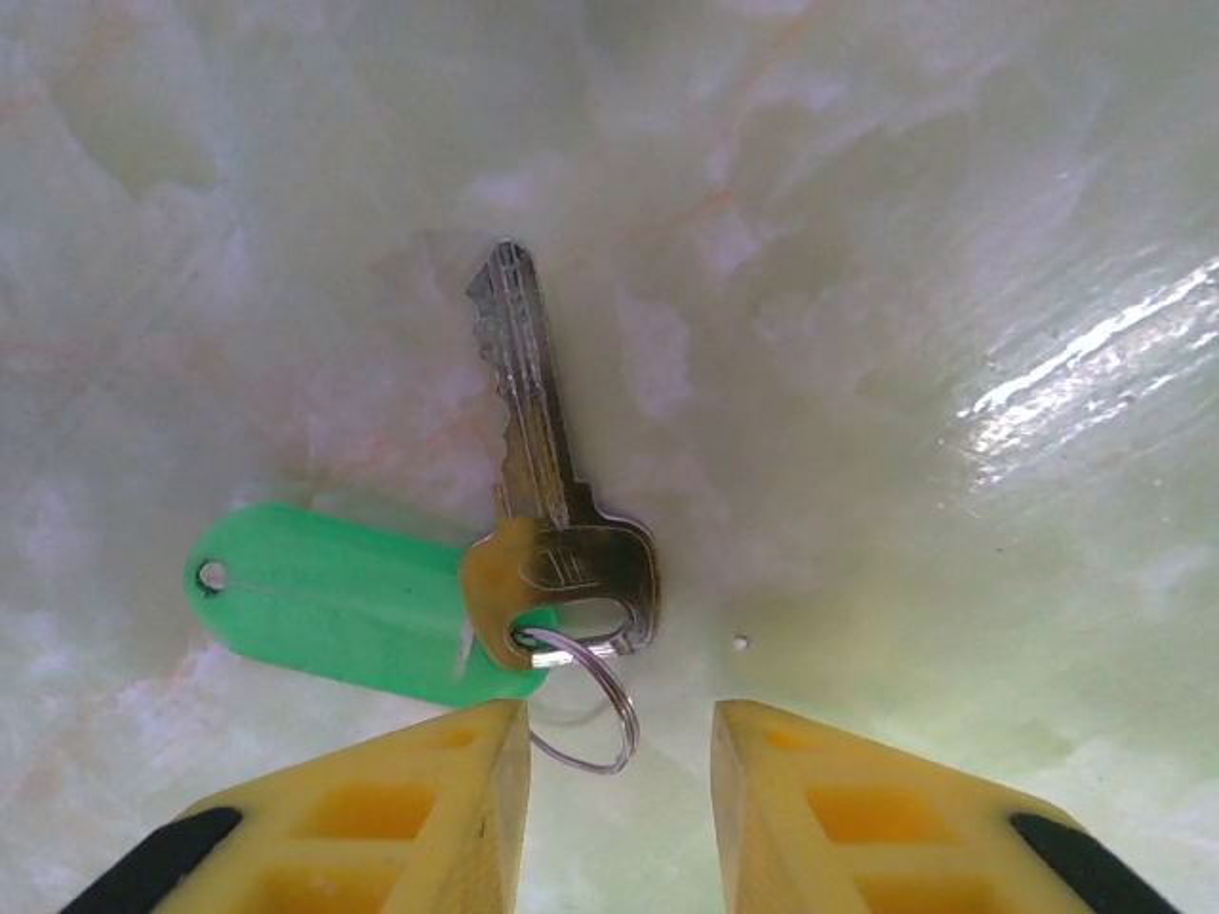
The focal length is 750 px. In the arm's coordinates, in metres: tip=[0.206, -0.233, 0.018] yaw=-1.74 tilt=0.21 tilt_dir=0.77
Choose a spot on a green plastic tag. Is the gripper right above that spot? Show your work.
Green plastic tag: pixel (307, 591)
Spot straight below the gripper: (626, 660)
Offset right in the image ~ -0.042 m
Offset up in the image ~ 0.010 m
Image right, in the arm's axes = (cos(yaw), sin(yaw)) = (cos(-1.74), sin(-1.74)) = (-0.168, -0.986)
Image up, in the arm's axes = (-sin(yaw), cos(yaw)) = (0.986, -0.168)
Move = offset right * image right + offset up * image up = -0.042 * (-0.168, -0.986) + 0.010 * (0.986, -0.168) = (0.017, 0.040) m
Target = tip + move = (0.206, -0.233) + (0.017, 0.040) = (0.223, -0.193) m
Distance to move = sqrt(0.017**2 + 0.040**2) = 0.043 m
Lined up (within 0.02 m)? 0.043 >= 0.02, so no
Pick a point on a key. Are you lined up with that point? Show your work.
Key: pixel (557, 553)
Spot straight below the gripper: (626, 660)
Offset right in the image ~ -0.008 m
Offset up in the image ~ 0.018 m
Image right, in the arm's axes = (cos(yaw), sin(yaw)) = (cos(-1.74), sin(-1.74)) = (-0.168, -0.986)
Image up, in the arm's axes = (-sin(yaw), cos(yaw)) = (0.986, -0.168)
Move = offset right * image right + offset up * image up = -0.008 * (-0.168, -0.986) + 0.018 * (0.986, -0.168) = (0.019, 0.005) m
Target = tip + move = (0.206, -0.233) + (0.019, 0.005) = (0.225, -0.228) m
Distance to move = sqrt(0.019**2 + 0.005**2) = 0.01965 m
Lined up (within 0.02 m)? 0.01965 < 0.02, so yes
